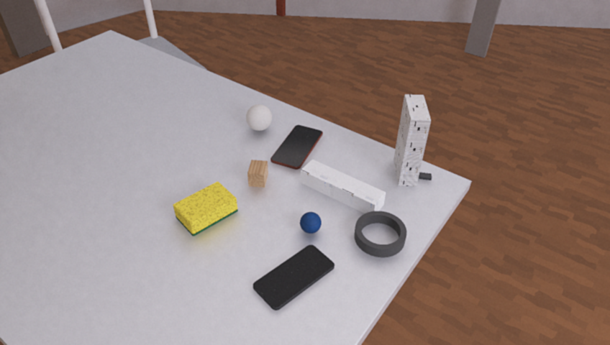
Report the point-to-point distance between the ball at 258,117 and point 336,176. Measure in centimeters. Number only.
26.8

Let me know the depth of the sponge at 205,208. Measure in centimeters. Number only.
92.8

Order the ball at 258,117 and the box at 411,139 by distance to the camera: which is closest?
box

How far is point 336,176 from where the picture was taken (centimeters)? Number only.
100.2

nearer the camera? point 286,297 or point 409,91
point 286,297

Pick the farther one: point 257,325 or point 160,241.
point 160,241

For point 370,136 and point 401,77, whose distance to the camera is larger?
point 401,77

